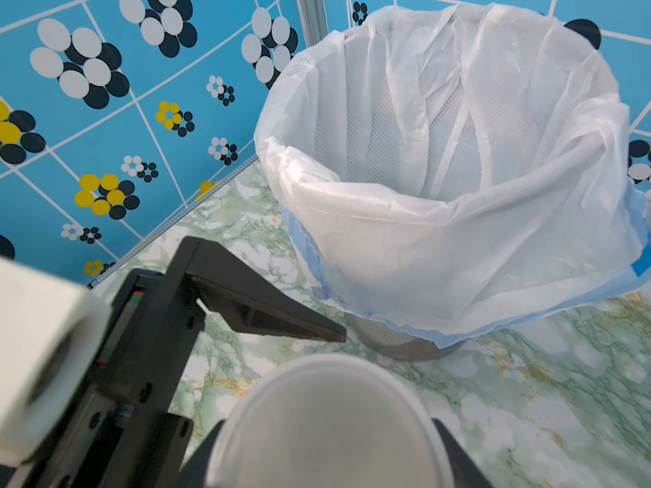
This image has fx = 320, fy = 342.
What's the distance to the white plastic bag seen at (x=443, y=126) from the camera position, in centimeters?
Approx. 34.9 cm
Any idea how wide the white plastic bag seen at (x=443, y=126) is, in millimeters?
Approx. 199 mm
